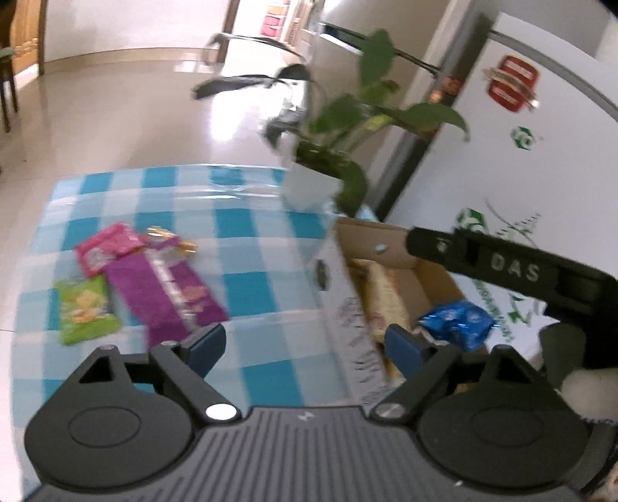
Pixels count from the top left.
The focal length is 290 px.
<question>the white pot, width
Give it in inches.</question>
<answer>2.9</answer>
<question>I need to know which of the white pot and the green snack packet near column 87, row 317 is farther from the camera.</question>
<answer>white pot</answer>
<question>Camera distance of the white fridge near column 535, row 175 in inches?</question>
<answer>11.4</answer>
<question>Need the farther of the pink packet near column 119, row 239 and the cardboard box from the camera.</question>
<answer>cardboard box</answer>
